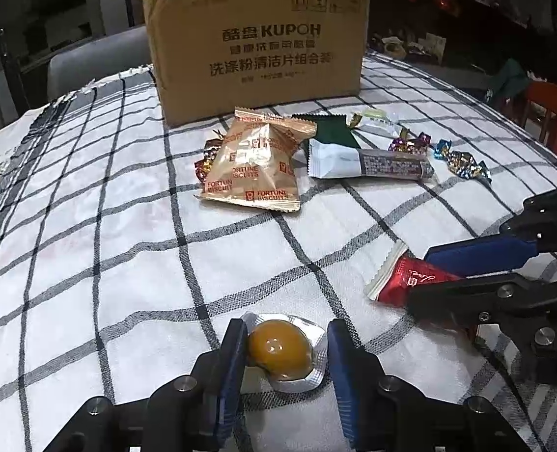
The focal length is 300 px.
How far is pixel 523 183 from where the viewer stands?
0.219m

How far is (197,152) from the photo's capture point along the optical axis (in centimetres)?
25.0

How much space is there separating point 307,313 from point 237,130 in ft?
0.438

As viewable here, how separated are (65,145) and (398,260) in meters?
0.388

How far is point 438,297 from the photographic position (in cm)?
10.7

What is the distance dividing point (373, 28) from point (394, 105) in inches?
95.39

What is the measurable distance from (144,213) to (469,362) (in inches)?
8.41

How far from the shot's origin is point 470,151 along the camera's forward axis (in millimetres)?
255

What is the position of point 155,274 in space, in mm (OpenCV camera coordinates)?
(-68, 26, 157)

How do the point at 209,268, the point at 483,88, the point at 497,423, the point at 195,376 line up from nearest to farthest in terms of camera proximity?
the point at 497,423 < the point at 195,376 < the point at 209,268 < the point at 483,88

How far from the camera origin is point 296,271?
15.6 cm

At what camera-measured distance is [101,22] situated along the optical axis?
1.091 meters

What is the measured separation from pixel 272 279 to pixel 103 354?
0.096 m

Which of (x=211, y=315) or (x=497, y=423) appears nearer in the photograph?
(x=497, y=423)

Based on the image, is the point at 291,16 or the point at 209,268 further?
the point at 291,16

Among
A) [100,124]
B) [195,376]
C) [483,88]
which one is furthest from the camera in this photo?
[483,88]

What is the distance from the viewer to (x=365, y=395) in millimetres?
70

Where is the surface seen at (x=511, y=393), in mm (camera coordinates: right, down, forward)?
(112, 77, 95)

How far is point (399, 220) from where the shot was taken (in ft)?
0.599

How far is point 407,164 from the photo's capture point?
0.203 m

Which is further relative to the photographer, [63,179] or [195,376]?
[63,179]

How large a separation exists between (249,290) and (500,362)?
0.443 feet

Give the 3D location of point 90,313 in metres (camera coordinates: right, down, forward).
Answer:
(-0.104, 0.046, 0.138)
